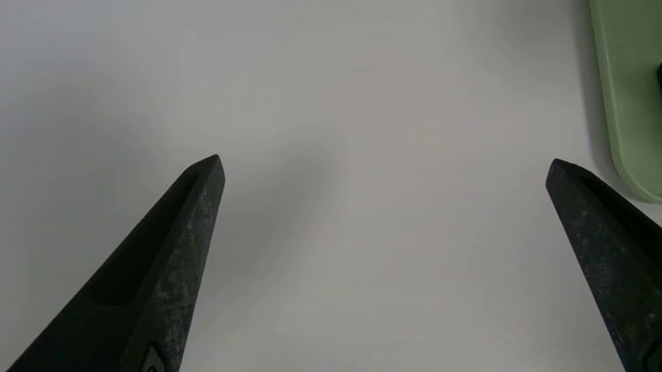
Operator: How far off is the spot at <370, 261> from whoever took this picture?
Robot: The spot at <370, 261> has a depth from the camera of 24.7 cm.
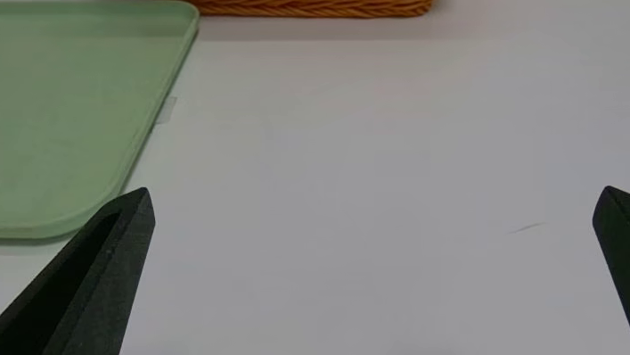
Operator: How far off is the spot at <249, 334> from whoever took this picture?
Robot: The spot at <249, 334> has a depth from the camera of 22.5 cm.
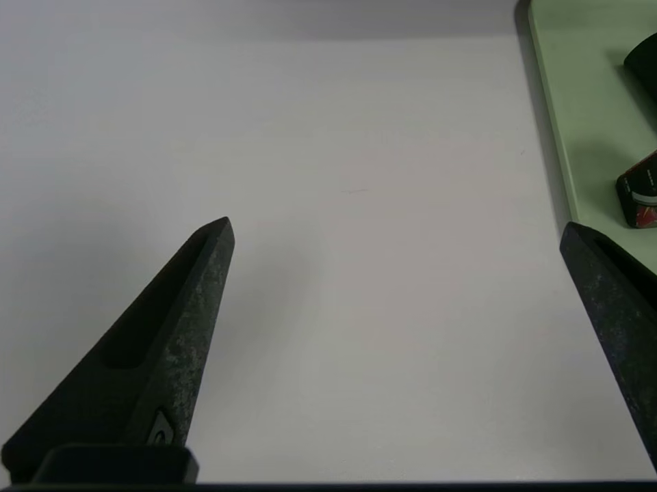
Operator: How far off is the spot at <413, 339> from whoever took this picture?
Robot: The spot at <413, 339> has a depth from the camera of 27.9 cm.
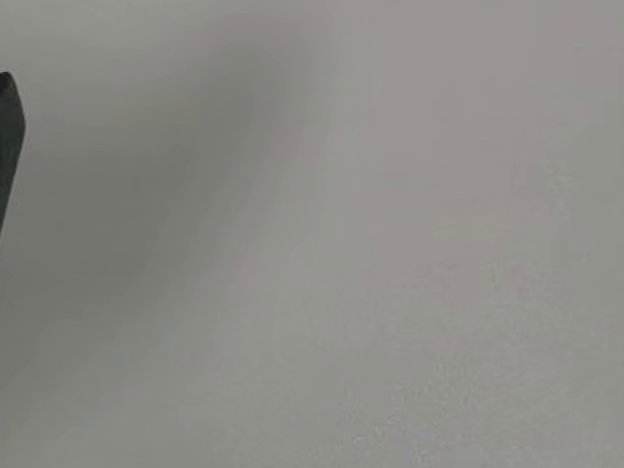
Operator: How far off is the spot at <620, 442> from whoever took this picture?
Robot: The spot at <620, 442> has a depth from the camera of 23.9 cm.
